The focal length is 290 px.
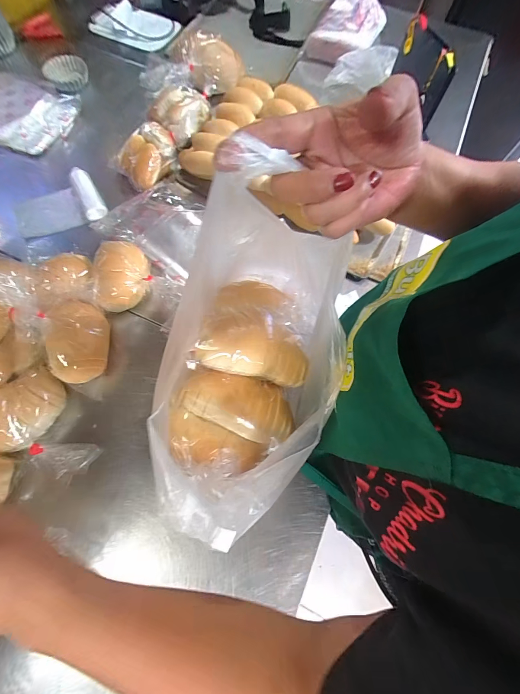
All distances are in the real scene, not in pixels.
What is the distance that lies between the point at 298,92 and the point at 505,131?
1.40 meters

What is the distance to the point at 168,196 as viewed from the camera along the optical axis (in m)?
0.56

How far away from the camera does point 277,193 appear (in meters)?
0.18

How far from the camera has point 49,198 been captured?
0.60 metres

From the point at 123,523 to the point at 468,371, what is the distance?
45.6 cm

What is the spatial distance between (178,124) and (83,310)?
43.6 cm

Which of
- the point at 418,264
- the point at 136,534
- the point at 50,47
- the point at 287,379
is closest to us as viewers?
the point at 418,264

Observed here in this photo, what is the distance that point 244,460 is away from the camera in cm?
31.7

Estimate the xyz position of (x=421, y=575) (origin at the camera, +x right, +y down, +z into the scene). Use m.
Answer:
(0.082, 0.116, 0.149)

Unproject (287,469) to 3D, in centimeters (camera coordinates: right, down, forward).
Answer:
(2.3, 10.2, 24.4)

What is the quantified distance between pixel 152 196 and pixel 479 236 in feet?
1.75

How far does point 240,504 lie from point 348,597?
1.02m

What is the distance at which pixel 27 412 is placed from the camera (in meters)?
0.42

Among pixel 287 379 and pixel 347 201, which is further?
pixel 287 379

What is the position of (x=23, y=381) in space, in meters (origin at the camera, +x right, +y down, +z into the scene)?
(-0.339, 0.050, 0.420)

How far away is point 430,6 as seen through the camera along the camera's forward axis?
1.29 m

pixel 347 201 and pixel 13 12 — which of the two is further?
pixel 13 12

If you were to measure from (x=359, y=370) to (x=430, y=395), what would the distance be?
2.04 inches

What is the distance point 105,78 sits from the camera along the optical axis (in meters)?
0.75

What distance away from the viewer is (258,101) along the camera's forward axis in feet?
1.96

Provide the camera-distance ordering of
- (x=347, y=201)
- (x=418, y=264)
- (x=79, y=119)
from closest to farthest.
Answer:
(x=347, y=201)
(x=418, y=264)
(x=79, y=119)

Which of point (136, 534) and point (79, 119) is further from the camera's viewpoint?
point (79, 119)

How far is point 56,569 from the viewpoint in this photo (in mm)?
202
